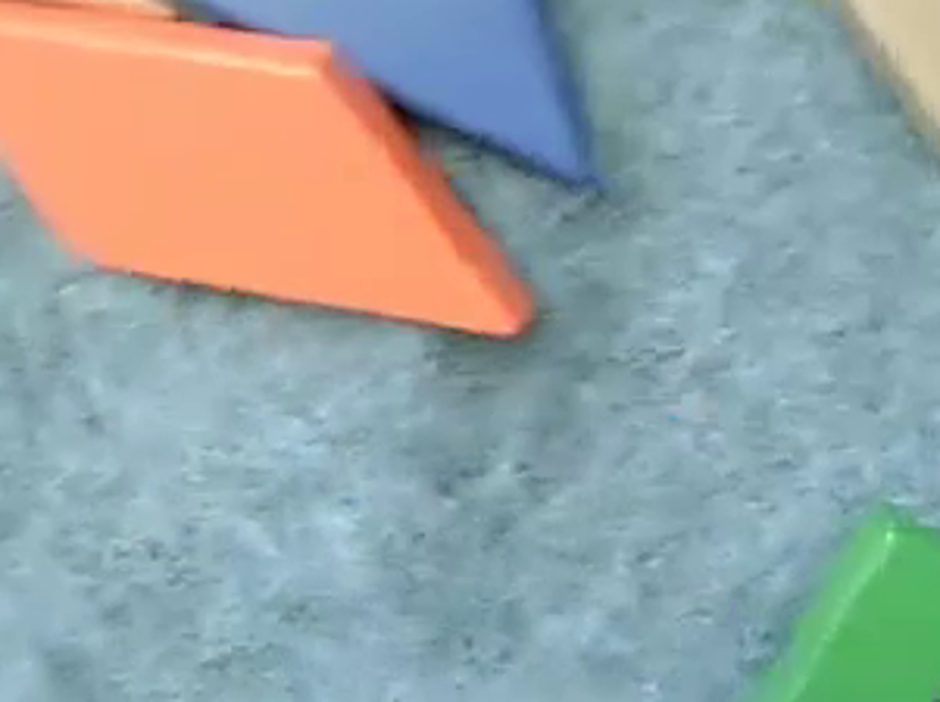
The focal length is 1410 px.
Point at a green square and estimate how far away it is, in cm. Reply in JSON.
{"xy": [913, 622], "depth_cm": 16.0}
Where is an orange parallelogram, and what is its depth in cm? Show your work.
Location: (207, 154)
Edges: (184, 282), (228, 30)
Size in the image = √((228 - 184)² + (282 - 30)²) = 256 px
Physical size ≈ 2.6 cm
Depth = focal length · physical size / size in the image = 1410 · 2.6 / 256 = 14.3 cm
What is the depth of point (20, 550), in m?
0.17
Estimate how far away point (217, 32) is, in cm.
13.9
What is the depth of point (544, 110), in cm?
14.3
